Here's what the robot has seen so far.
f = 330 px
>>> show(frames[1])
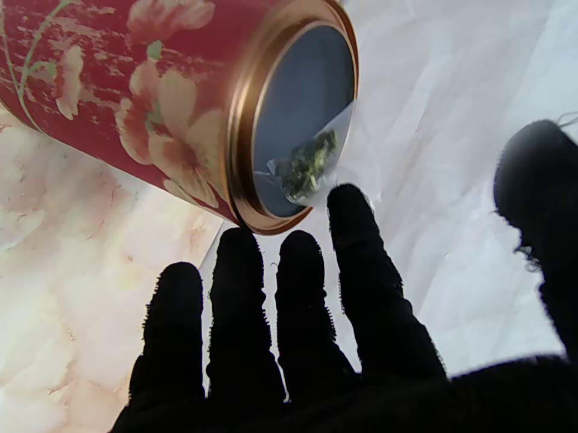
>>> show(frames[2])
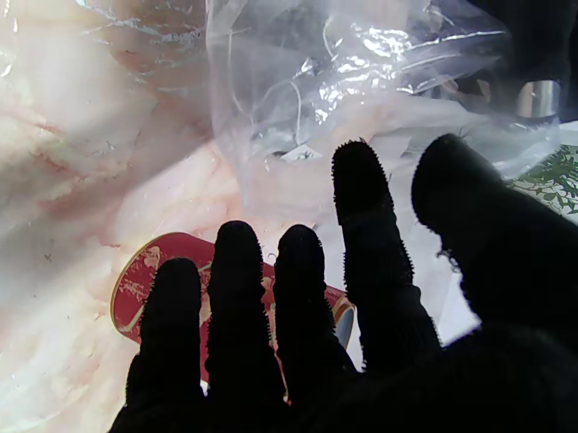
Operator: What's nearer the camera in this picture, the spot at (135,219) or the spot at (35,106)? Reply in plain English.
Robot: The spot at (35,106) is closer to the camera.
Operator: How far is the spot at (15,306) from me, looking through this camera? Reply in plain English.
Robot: About 21.4 cm.
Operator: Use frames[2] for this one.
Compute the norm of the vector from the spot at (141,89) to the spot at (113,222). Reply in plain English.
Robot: Somewhere around 10.2 cm.
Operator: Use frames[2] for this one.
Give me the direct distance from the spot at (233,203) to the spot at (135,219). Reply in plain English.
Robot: I get 13.3 cm.
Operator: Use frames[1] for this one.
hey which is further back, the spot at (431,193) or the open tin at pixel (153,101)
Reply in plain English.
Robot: The spot at (431,193), I'd say.
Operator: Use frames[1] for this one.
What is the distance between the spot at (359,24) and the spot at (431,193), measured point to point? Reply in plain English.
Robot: That's roughly 27.4 cm.
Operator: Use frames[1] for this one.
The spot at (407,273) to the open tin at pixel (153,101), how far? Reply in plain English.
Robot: 25.1 cm
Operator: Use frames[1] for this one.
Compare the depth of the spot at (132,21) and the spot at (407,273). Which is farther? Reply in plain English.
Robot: It would be the spot at (407,273).
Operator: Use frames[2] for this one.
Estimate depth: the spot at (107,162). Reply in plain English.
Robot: 24.0 cm from the camera.
